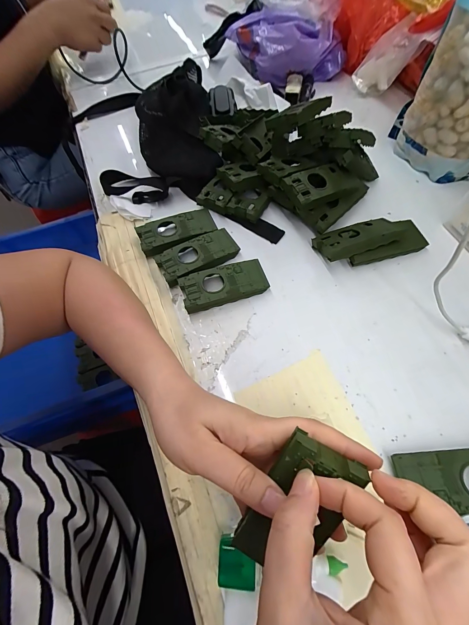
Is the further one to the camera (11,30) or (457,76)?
(11,30)

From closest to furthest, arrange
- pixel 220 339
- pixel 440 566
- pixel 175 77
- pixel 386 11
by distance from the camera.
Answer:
pixel 440 566
pixel 220 339
pixel 175 77
pixel 386 11

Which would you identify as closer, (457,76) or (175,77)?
(457,76)

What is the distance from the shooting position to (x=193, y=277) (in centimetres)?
33.8

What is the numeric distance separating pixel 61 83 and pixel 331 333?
799 millimetres

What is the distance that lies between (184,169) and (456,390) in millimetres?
446

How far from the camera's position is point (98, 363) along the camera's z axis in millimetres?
453

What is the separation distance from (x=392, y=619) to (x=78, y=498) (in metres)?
0.258

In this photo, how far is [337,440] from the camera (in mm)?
176

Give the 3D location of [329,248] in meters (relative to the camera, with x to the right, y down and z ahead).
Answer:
(0.116, -0.078, 0.337)

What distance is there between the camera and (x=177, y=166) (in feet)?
1.381

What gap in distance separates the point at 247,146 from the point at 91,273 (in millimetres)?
281

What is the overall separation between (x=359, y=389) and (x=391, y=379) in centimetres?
3.7

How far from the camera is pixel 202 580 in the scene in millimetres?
227

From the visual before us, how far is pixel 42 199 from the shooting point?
2.504 feet

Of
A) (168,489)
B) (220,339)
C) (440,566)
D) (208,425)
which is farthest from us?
(220,339)

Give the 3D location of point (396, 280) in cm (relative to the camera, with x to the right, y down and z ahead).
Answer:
(20.3, -4.0, 34.4)

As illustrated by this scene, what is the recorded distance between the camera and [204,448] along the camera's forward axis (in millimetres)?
171

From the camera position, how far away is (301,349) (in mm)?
312

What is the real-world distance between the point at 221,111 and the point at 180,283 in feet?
1.130

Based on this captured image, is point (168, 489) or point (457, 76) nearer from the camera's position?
point (168, 489)

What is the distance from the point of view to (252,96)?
49.9 cm

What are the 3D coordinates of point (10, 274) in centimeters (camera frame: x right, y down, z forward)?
(-20.9, -3.6, 25.7)
